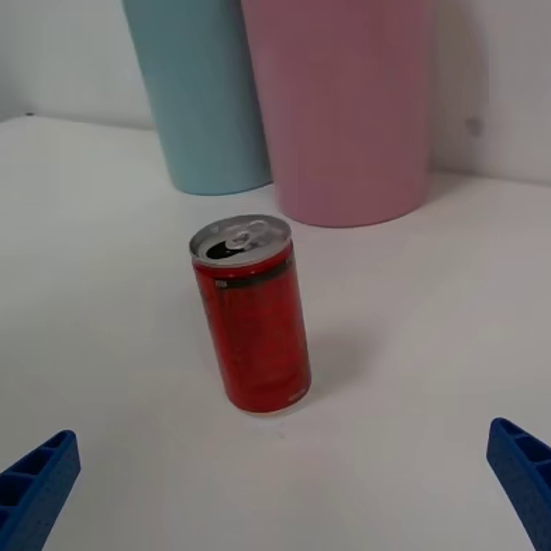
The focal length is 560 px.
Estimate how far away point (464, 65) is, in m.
0.508
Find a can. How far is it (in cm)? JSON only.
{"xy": [247, 282], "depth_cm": 26.6}
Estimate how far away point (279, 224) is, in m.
0.289
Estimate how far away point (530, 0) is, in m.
0.452
